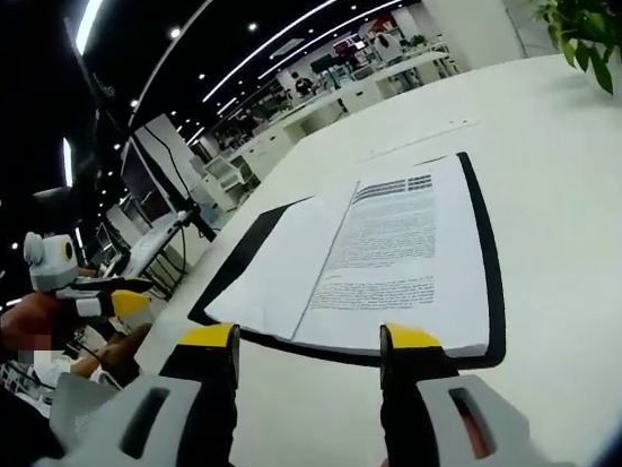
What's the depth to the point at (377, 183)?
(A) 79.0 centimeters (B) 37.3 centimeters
B
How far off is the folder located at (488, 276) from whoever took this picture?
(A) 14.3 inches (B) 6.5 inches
B
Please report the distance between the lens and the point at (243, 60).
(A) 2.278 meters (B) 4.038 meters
B
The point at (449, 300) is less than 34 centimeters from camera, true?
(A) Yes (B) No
A
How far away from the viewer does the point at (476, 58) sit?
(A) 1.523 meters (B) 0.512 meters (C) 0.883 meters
A
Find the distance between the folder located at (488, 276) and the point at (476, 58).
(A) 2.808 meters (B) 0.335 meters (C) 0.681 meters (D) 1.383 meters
A
